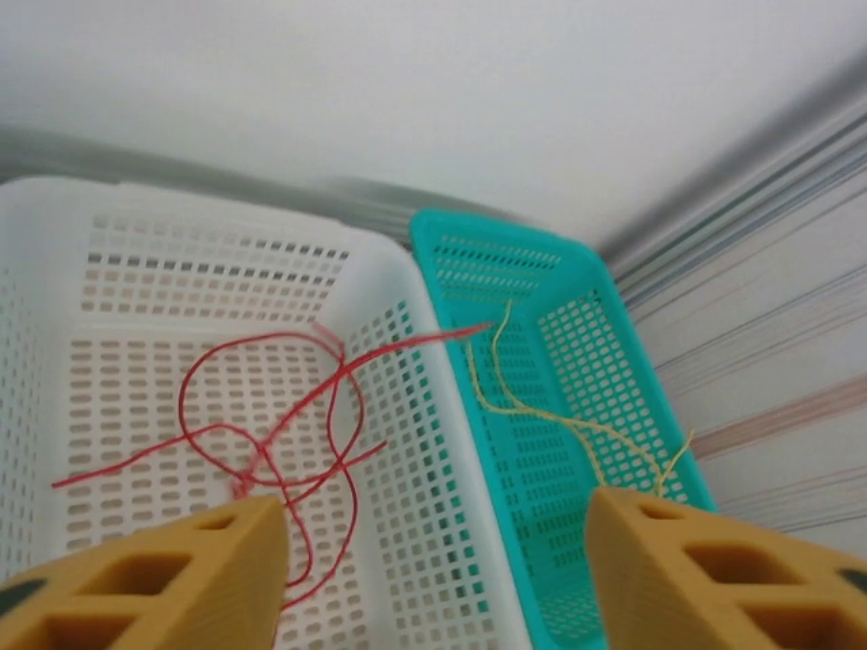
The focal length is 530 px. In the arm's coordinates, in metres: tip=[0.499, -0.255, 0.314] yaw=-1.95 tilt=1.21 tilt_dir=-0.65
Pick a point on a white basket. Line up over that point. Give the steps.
White basket: pixel (436, 542)
Where the gripper would land: below the picture
Error right in the picture ≈ 0.154 m
Error up in the picture ≈ 0.069 m
Picture right, in the arm's axes = (cos(yaw), sin(yaw)) = (cos(-1.95), sin(-1.95)) = (-0.370, -0.929)
Picture up, in the arm's axes = (-sin(yaw), cos(yaw)) = (0.929, -0.370)
Move = error right × picture right + error up × picture up = 0.154 × (-0.370, -0.929) + 0.069 × (0.929, -0.370) = (0.007, -0.169) m
New position = tip + move = (0.499, -0.255) + (0.007, -0.169) = (0.506, -0.424) m
Length of the move = √(0.007² + (-0.169)²) = 0.169 m
Already lined up (within 0.02 m)? 0.169 ≥ 0.02, so no
